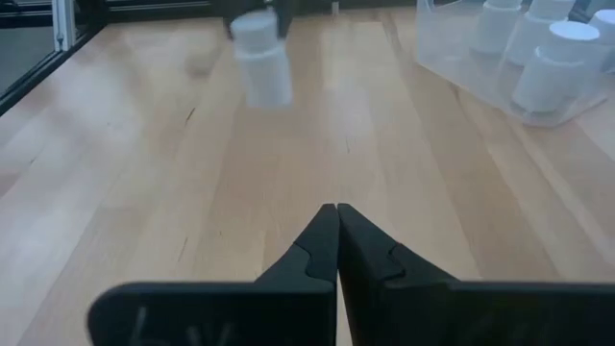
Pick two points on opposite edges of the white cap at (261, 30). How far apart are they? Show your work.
Real size ≈ 3.5 cm
Edge pixels: (232, 36), (277, 28)
Size in pixels = √((277 − 232)² + (36 − 28)²) = 46 px
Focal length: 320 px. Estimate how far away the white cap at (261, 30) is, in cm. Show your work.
Distance from the camera = focal length × real size / size in pixels = 320 × 3.5 / 46 = 24.3 cm
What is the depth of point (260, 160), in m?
0.284
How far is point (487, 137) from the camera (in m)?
0.288
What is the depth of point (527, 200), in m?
0.237
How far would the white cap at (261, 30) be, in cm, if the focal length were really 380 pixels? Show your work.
Distance from the camera = focal length × real size / size in pixels = 380 × 3.5 / 46 = 28.9 cm
